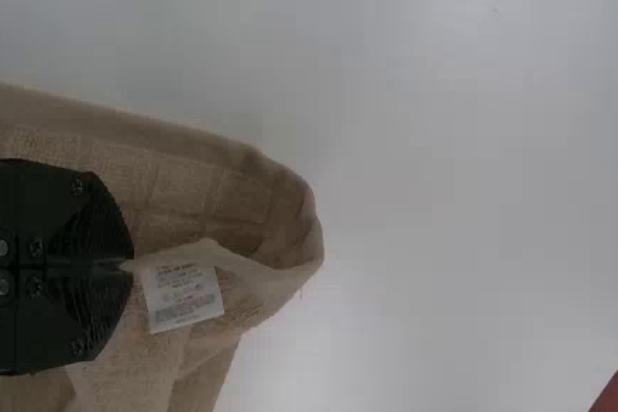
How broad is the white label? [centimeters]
approximately 3.4 centimetres
